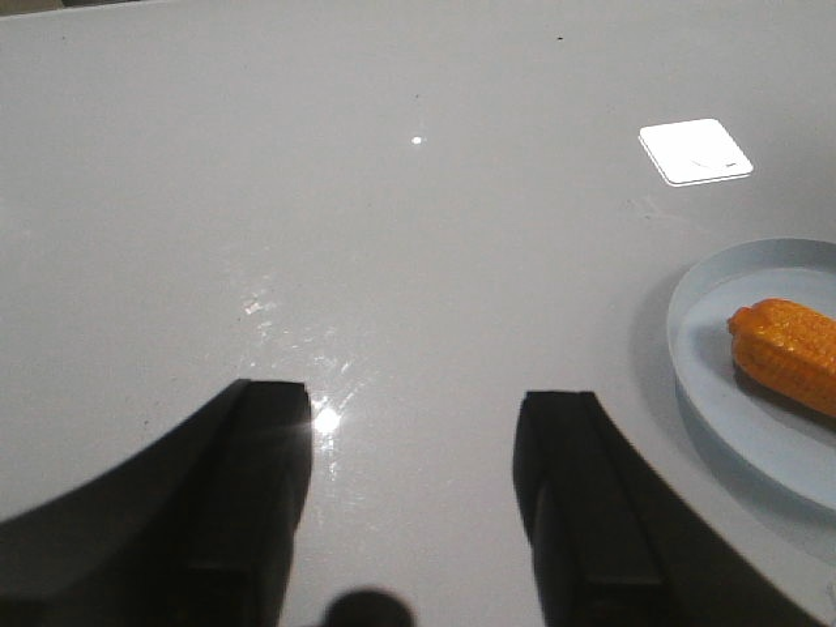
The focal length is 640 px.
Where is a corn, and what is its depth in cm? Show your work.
Pixel: (785, 340)
Opposite edges: (772, 388), (809, 310)
Size in the image = sqrt((809 - 772)^2 + (388 - 310)^2) = 86 px
Physical size: about 4.6 cm
Depth = focal length * physical size / size in the image = 640 * 4.6 / 86 = 34.2 cm
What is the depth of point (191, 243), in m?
0.454
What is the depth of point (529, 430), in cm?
10.2
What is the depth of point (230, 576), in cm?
7.6
